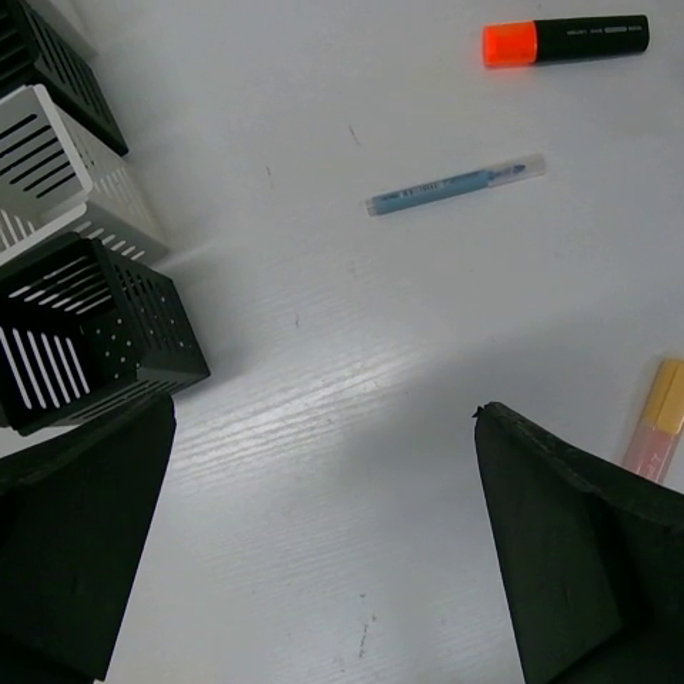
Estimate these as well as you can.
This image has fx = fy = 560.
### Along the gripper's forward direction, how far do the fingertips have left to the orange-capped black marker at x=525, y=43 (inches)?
approx. 11.9 in

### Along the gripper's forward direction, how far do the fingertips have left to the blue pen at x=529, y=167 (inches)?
approx. 9.6 in

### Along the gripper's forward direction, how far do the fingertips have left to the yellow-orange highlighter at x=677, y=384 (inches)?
approx. 4.6 in

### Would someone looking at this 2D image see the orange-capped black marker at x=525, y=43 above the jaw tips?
yes

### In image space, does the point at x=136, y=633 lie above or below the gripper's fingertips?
below

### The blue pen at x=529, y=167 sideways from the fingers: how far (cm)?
right 12.7 cm

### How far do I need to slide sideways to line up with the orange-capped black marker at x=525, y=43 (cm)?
right 12.2 cm

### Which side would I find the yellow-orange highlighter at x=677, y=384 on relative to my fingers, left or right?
right

